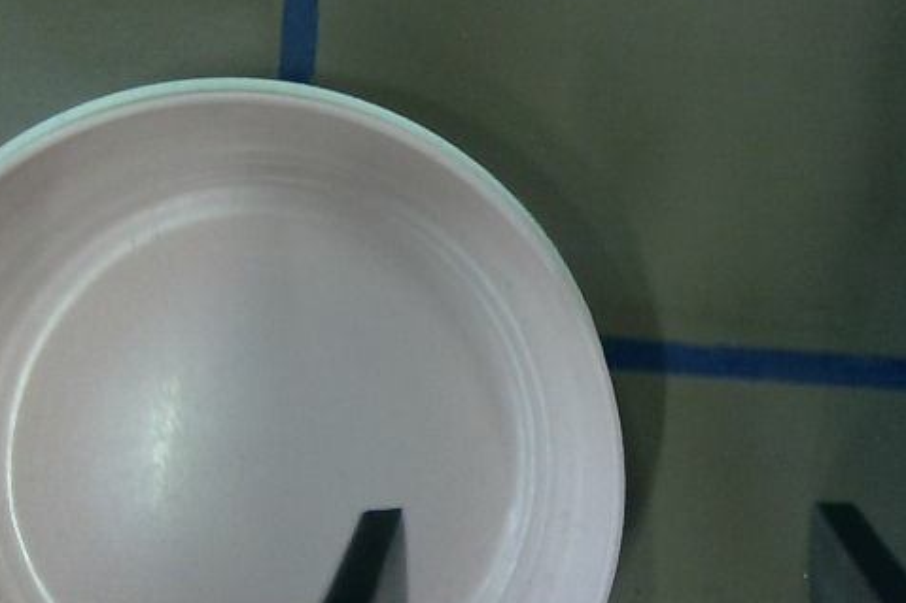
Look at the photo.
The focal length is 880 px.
Operator: How far are the tips of the gripper jaws from the plate at (239, 314)? A rough figure will do.
Robot: 138 millimeters
